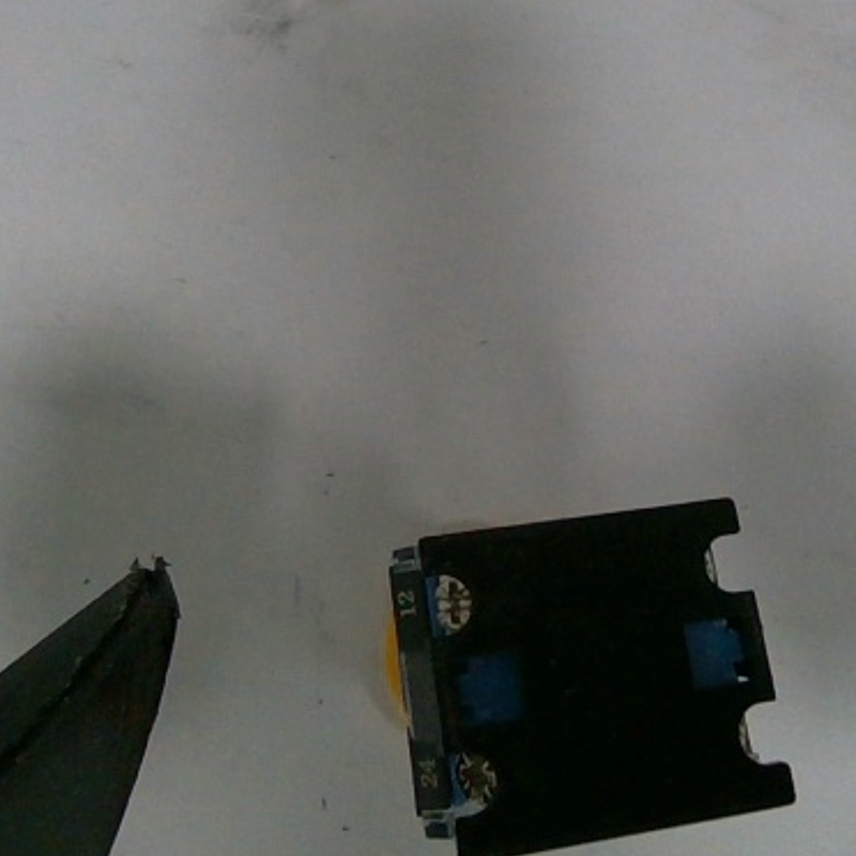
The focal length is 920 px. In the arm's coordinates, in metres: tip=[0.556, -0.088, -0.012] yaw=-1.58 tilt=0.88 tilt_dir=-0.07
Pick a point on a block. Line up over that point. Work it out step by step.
Block: pixel (601, 677)
Where the gripper would land: (532, 575)
Error right in the image ≈ 0.004 m
Error up in the image ≈ -0.012 m
Image right, in the arm's axes = (cos(yaw), sin(yaw)) = (cos(-1.58), sin(-1.58)) = (-0.009, -1.000)
Image up, in the arm's axes = (-sin(yaw), cos(yaw)) = (1.000, -0.009)
Move = error right * image right + error up * image up = 0.004 * (-0.009, -1.000) + (-0.012) * (1.000, -0.009) = (-0.012, -0.004) m
Target = tip + move = (0.556, -0.088) + (-0.012, -0.004) = (0.544, -0.092) m
Length of the move = sqrt((-0.012)^2 + (-0.004)^2) = 0.013 m
Lined up to begin with (within 0.02 m)? 0.013 < 0.02, so yes
